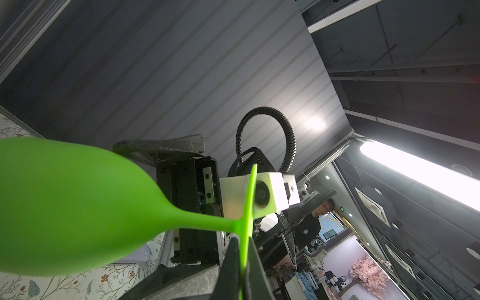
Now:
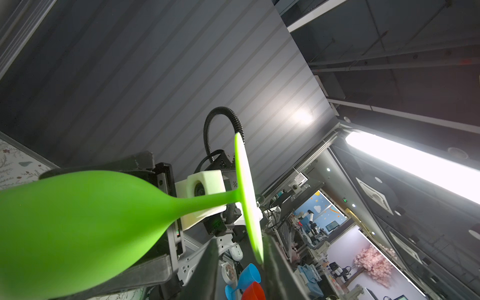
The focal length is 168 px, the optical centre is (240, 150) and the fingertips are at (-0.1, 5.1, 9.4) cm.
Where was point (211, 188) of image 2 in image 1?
[275, 190]
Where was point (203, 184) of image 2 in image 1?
[267, 186]
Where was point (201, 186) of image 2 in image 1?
[262, 187]
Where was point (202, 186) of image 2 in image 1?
[266, 187]
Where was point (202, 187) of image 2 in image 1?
[265, 188]
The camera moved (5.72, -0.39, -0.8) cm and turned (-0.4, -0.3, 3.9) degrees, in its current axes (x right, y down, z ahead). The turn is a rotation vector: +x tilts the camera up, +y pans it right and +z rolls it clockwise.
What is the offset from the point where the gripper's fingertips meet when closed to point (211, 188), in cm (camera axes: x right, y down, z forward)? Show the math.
Same point in image 1: (275, 190)
Lens distortion: small
With the camera's turn undone = (275, 190) rotated by (0.4, 0.3, -3.9) degrees = (278, 186)
Parallax in x = 278 − 211 = 67 px
Pixels from centre = 278 − 240 = 38 px
Depth = (focal length × move right − pixels from centre × move ahead) ÷ parallax = (168 × 5.72 − 38 × (-0.8)) ÷ 67 = (960.96 − (-30.4)) ÷ 67 = 991.36 ÷ 67 = 14.8 cm
Right of the camera ≈ -2.6 cm
Down from the camera ≈ 3.1 cm
From the fingertips = (right, down, depth) − fingertips = (-2.6, 3.1, 14.8) − (-0.1, 5.1, 9.4) = (-2.5, -2.0, 5.4) cm
Would the fingertips close on that exact spot? no
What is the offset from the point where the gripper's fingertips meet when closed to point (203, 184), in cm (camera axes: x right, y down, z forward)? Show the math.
Same point in image 1: (267, 186)
Lens distortion: small
With the camera's turn undone = (267, 186) rotated by (0.4, 0.3, -3.9) degrees = (270, 183)
Parallax in x = 270 − 203 = 67 px
Pixels from centre = 270 − 240 = 30 px
Depth = (focal length × move right − pixels from centre × move ahead) ÷ parallax = (168 × 5.72 − 30 × (-0.8)) ÷ 67 = (960.96 − (-24)) ÷ 67 = 984.96 ÷ 67 = 14.7 cm
Right of the camera ≈ -3.2 cm
Down from the camera ≈ 2.8 cm
From the fingertips = (right, down, depth) − fingertips = (-3.2, 2.8, 14.7) − (-0.1, 5.1, 9.4) = (-3.1, -2.3, 5.3) cm
Would the fingertips close on that exact spot? no
